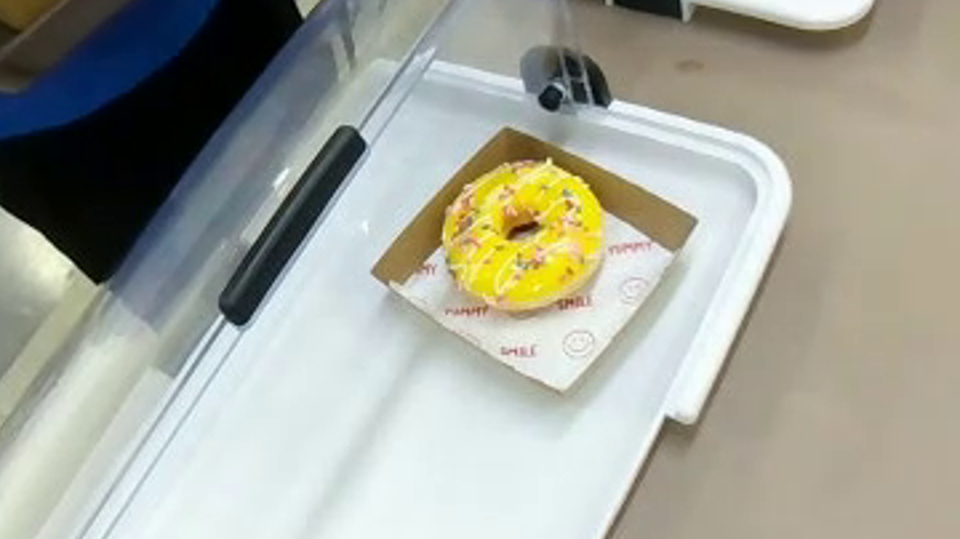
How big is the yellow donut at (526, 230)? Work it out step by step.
True span ~ 9.3 cm
Opposite edges: (451, 271), (596, 199)
Span in the image = sqrt((596 - 451)**2 + (271 - 199)**2) = 162 px
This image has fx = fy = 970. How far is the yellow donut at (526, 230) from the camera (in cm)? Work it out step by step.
Depth = focal length * true span / span in the image = 970 * 9.3 / 162 = 55.7 cm
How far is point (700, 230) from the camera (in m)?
0.530
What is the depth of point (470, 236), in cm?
54.7
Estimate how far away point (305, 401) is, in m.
0.557
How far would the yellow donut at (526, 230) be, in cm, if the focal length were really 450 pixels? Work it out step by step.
Depth = focal length * true span / span in the image = 450 * 9.3 / 162 = 25.8 cm
